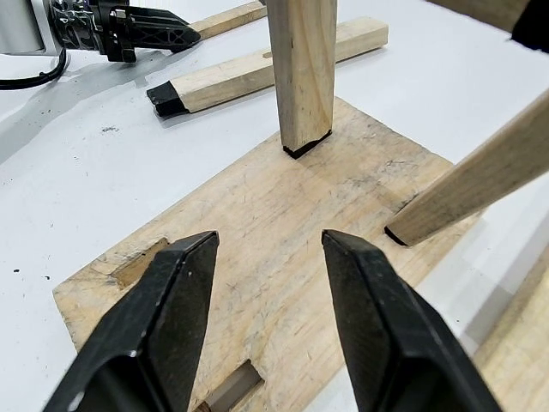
What distance is the spot at pixel <235, 280> from the camera at? Report lengths in cm. Leave out the unit.
14.3
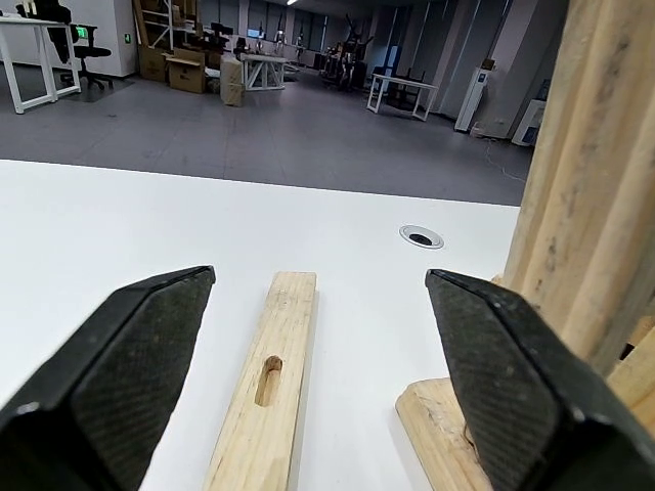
What distance is the slotted leg near <268, 389> from the camera at? Report lengths in cm. Leave out the unit.
18.5
